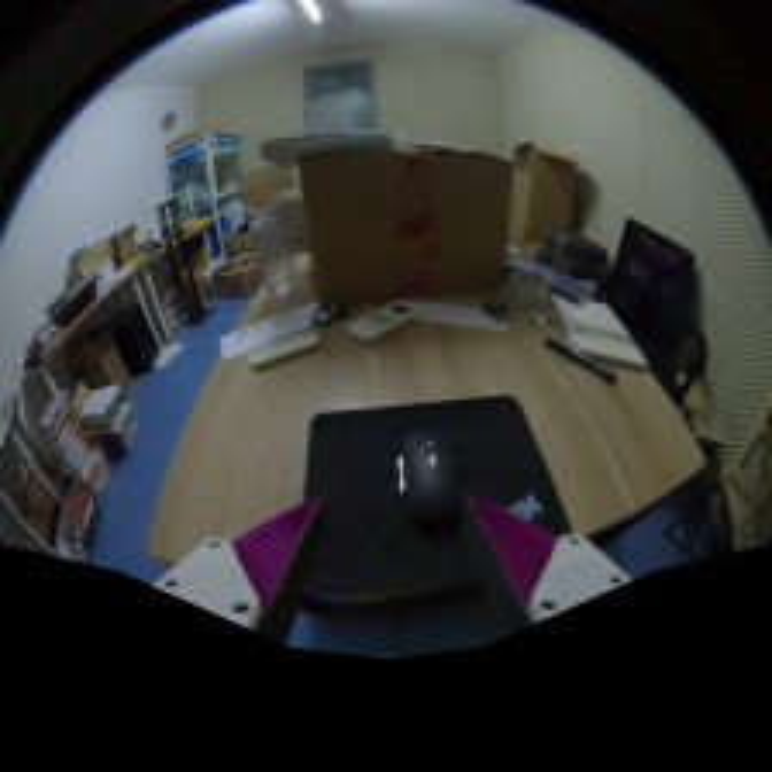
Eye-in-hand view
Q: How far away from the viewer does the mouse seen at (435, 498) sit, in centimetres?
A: ~23.9 centimetres
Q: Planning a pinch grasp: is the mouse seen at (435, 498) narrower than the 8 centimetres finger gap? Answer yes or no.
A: yes
